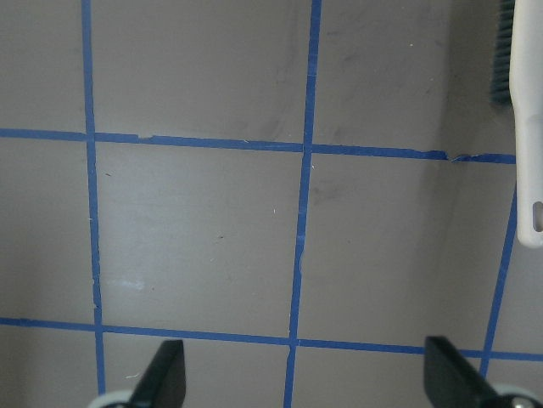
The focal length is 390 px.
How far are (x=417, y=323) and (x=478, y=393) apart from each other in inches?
15.71

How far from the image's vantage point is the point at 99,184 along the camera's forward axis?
0.457 meters

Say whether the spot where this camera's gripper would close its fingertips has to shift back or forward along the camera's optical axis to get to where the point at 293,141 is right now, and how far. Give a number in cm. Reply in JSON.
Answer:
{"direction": "forward", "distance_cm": 27.8}

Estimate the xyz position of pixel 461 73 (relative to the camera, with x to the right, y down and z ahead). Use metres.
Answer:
(0.197, -0.136, 0.415)

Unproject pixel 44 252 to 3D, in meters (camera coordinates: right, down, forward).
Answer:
(-0.284, 0.062, 0.478)

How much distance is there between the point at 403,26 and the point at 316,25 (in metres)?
0.090

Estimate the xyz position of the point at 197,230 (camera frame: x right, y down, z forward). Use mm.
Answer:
(-94, 35, 465)

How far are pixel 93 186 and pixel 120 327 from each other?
0.598ft

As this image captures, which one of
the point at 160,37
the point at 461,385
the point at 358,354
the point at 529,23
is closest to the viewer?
the point at 461,385

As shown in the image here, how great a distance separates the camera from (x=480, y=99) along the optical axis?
0.420 metres

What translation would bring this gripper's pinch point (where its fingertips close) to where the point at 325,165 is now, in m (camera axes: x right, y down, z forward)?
(0.044, -0.101, 0.283)

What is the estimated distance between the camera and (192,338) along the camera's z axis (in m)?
0.496

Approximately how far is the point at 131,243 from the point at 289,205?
196mm

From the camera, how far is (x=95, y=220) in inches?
18.37

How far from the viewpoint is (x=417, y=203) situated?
17.63 inches

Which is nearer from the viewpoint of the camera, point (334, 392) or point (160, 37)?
point (160, 37)

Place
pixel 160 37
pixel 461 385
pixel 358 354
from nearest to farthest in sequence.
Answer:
pixel 461 385 → pixel 160 37 → pixel 358 354

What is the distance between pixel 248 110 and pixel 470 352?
39.9cm

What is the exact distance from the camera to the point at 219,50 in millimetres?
420

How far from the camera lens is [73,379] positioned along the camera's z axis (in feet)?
1.695

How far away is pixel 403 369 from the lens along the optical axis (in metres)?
0.494

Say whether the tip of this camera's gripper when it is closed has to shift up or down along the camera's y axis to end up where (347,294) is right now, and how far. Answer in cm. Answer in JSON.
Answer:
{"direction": "down", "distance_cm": 5.3}

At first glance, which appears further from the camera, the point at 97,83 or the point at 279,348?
the point at 279,348

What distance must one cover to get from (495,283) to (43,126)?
1.825 ft

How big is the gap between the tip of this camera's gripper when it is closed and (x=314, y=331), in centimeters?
34.5

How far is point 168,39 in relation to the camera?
1.374ft
